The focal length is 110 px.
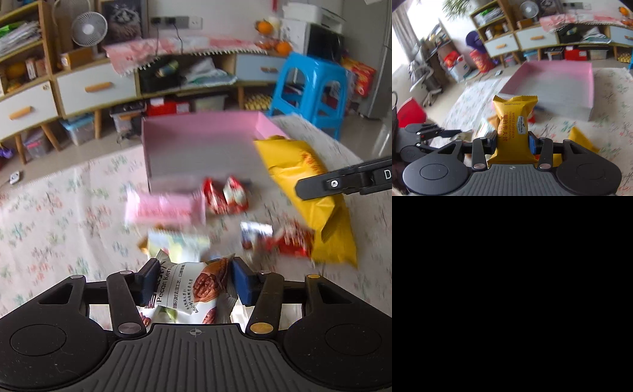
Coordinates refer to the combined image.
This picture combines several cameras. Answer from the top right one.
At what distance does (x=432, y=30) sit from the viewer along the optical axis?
1.328 metres

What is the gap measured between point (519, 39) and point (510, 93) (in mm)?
859

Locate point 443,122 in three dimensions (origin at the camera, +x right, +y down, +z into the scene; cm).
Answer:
(-32.0, 7.6, 44.2)

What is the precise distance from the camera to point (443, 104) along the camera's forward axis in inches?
56.23

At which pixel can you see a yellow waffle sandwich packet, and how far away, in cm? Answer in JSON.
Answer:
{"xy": [514, 121], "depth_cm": 12.6}

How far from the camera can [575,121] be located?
0.226 metres

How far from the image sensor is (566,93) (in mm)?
294

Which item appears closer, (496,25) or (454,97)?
(496,25)

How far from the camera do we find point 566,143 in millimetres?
83

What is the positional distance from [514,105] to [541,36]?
100.5 cm

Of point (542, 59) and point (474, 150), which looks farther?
point (542, 59)

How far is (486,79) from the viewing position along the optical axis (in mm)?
1335

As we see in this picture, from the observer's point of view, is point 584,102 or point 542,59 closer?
point 584,102

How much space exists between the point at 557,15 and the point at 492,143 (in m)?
1.167

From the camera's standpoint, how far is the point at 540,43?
0.926 meters

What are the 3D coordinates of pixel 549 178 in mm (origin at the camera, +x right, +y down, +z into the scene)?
(18, 36, 45)

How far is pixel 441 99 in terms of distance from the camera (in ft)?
5.288

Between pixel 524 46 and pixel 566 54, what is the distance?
0.424 meters
